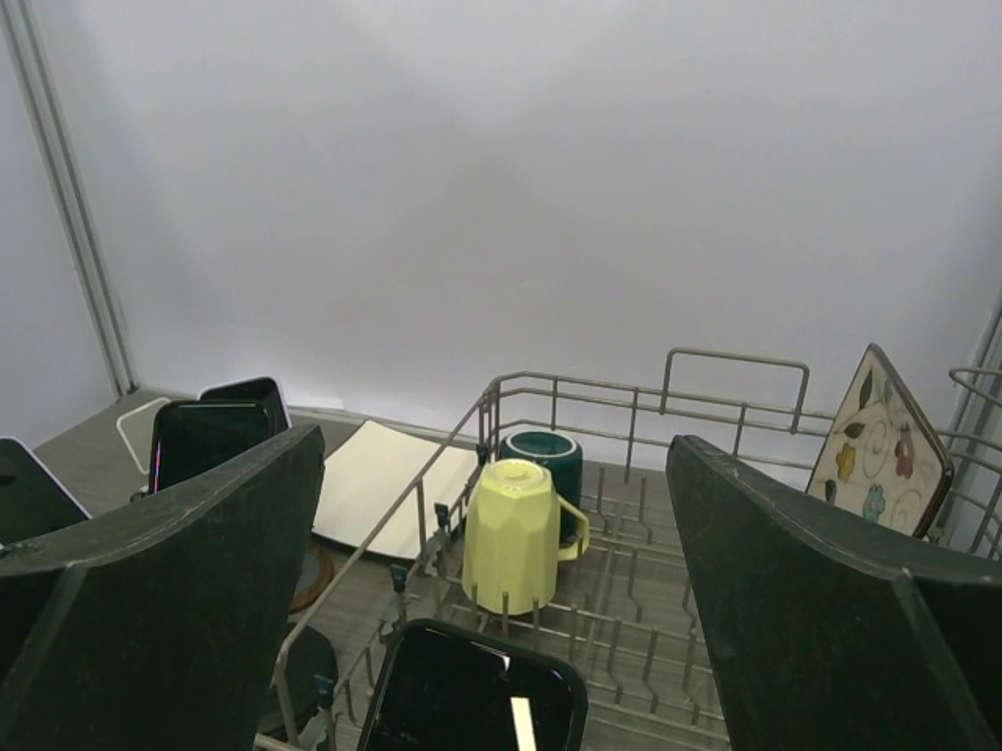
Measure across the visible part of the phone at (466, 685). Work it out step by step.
Physical size ~ 7.6 cm
Edges: (376, 685), (584, 685)
Size in pixels = 584 - 376 = 208 px
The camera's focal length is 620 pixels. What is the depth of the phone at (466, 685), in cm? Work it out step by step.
Distance = focal length * physical size / size in pixels = 620 * 7.6 / 208 = 22.7 cm
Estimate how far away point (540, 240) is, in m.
0.74
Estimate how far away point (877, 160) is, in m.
0.61
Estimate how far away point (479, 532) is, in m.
0.49
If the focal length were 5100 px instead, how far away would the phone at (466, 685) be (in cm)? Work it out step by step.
Distance = focal length * physical size / size in pixels = 5100 * 7.6 / 208 = 186.3 cm
